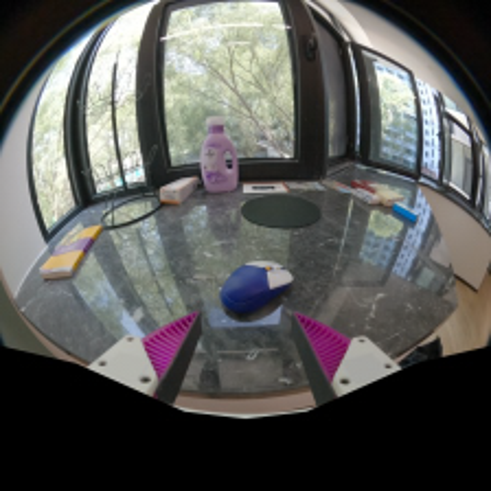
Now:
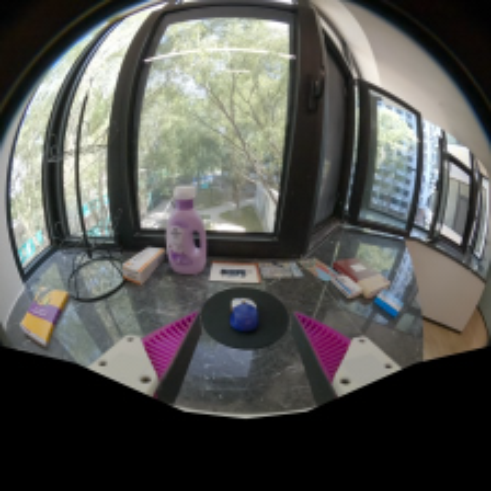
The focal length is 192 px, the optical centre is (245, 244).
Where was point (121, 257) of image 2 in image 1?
[154, 194]
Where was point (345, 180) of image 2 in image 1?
[352, 125]
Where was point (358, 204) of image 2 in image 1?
[367, 146]
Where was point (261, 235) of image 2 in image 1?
[285, 159]
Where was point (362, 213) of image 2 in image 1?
[372, 154]
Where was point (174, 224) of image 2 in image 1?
[208, 146]
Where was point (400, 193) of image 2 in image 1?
[404, 139]
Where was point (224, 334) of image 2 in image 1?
[265, 220]
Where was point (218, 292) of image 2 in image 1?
[253, 199]
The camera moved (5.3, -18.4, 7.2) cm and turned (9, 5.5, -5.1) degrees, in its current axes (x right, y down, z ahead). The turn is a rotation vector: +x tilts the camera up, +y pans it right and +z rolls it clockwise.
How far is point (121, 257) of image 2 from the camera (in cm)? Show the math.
In image 1: (154, 194)
Lens distortion: too large to triangulate
Estimated depth ≈ 63.5 cm
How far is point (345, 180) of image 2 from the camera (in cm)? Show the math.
In image 1: (352, 125)
Lens distortion: too large to triangulate
Estimated depth ≈ 112.7 cm
